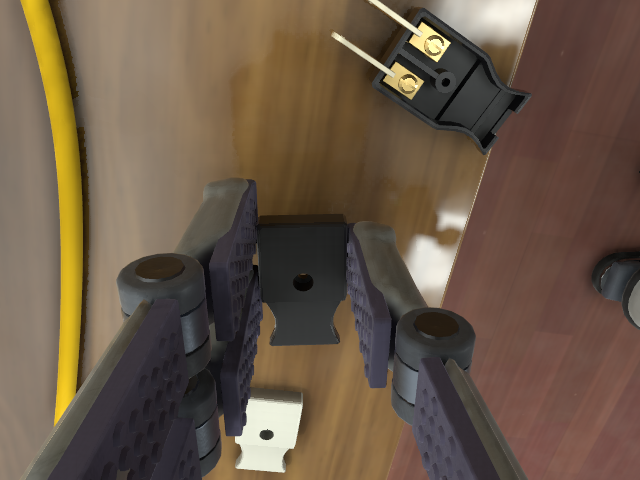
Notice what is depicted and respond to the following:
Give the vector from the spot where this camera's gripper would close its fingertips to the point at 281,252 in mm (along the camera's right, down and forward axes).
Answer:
(-6, -8, 9)

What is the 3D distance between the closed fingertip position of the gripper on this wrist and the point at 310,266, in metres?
0.012

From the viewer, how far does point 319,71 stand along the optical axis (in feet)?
0.509

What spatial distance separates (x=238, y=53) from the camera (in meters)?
0.152

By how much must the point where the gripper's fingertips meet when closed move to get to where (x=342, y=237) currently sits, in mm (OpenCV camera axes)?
(10, -12, 8)

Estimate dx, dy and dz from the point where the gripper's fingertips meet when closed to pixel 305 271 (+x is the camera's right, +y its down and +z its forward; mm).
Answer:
(0, -2, 12)

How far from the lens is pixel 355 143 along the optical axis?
0.542ft

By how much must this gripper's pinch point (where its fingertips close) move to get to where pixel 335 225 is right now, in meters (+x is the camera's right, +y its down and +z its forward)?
(0.009, -0.015, 0.007)

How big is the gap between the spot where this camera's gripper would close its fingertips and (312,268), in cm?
1.2

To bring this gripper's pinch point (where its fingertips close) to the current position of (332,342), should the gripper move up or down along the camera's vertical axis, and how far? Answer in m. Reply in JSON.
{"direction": "down", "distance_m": 0.020}

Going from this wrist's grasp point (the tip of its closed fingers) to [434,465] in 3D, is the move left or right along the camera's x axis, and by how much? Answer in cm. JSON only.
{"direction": "right", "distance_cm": 2.3}

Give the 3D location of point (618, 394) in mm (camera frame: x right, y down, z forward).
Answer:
(511, 265, 884)

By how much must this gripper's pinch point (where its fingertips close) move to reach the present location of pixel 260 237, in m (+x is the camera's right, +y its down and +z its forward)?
(-0.012, -0.012, 0.007)

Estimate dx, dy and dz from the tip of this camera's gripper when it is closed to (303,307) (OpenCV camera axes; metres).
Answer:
(0.000, 0.009, 0.020)

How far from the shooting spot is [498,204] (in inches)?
28.41

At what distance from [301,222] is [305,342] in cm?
4.1

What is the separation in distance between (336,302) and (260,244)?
0.097 ft

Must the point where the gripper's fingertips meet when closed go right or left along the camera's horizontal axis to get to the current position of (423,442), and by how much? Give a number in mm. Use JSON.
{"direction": "right", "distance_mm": 23}

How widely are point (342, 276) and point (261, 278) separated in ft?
0.075

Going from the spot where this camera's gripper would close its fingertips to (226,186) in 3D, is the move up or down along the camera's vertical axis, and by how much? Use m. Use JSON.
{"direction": "up", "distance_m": 0.024}
